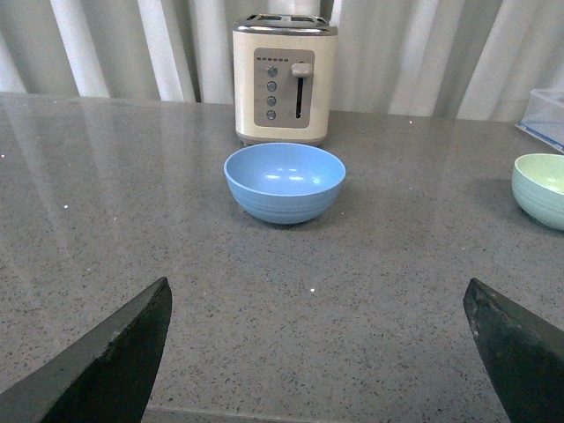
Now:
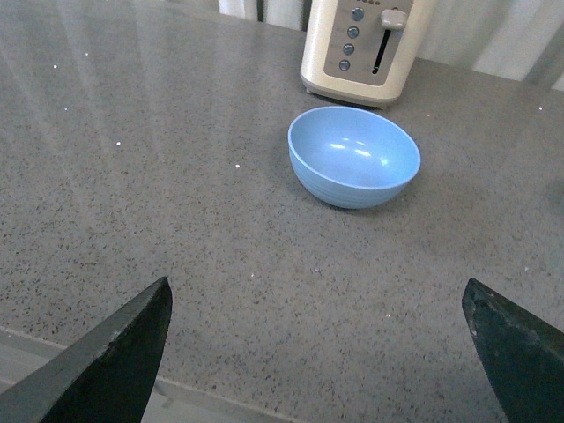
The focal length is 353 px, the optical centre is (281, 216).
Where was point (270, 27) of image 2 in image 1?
[207, 105]
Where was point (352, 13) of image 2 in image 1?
[268, 71]
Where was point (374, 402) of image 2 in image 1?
[338, 383]
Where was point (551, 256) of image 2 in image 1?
[481, 235]
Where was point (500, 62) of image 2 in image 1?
[410, 104]
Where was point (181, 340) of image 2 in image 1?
hidden
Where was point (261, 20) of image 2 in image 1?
[199, 101]
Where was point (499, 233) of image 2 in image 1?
[433, 225]
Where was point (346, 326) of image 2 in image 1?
[302, 321]
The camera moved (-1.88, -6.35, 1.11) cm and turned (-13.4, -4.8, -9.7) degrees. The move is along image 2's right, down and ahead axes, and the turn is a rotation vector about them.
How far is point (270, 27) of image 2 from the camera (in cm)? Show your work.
Match in image 1: (207, 105)
Lens distortion: small
With the camera's turn undone = (207, 105) rotated by (13.4, 4.8, 9.7) degrees = (260, -2)
Parallax in y = -2 - 27 = -29 px
Pixels from centre = -2 - 216 = -218 px
Depth = (focal length · move down - pixels from centre · move ahead) / parallax = (353 · (-6.35) - (-218) · 1.11) / (-29) = (-2241.55 - (-241.98)) / (-29) = -1999.57 / (-29) = 69.0 cm
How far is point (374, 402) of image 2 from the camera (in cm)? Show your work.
Match in image 1: (338, 383)
Lens distortion: small
With the camera's turn undone = (338, 383) rotated by (13.4, 4.8, 9.7) degrees = (342, 301)
Parallax in y = 301 - 402 = -101 px
Pixels from centre = 301 - 216 = 85 px
Depth = (focal length · move down - pixels from centre · move ahead) / parallax = (353 · (-6.35) - 85 · 1.11) / (-101) = (-2241.55 - 94.35) / (-101) = -2335.9 / (-101) = 23.1 cm
